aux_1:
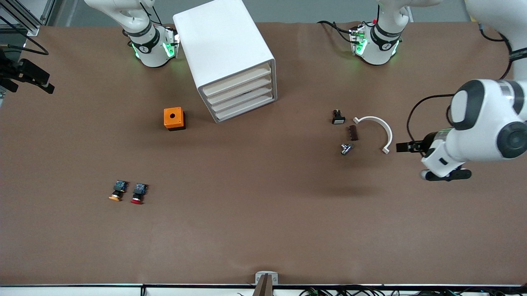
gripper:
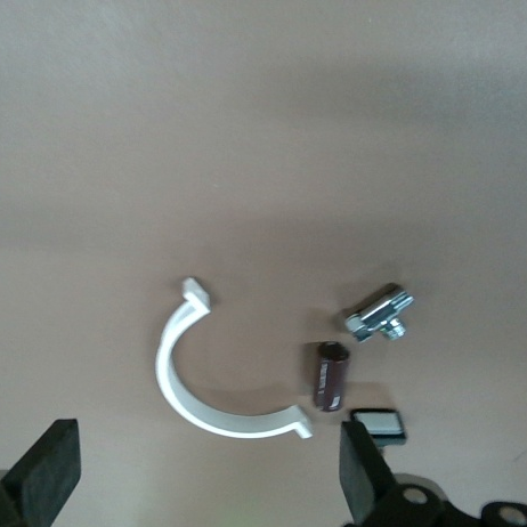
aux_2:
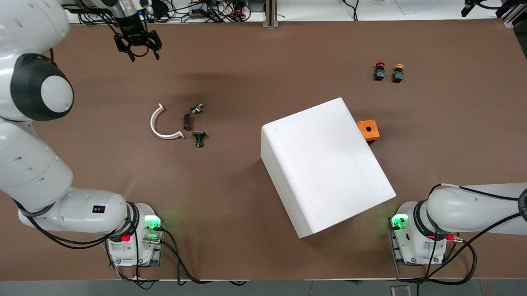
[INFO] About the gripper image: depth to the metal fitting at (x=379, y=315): 38.0cm
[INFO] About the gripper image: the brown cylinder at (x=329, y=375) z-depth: 40.2cm
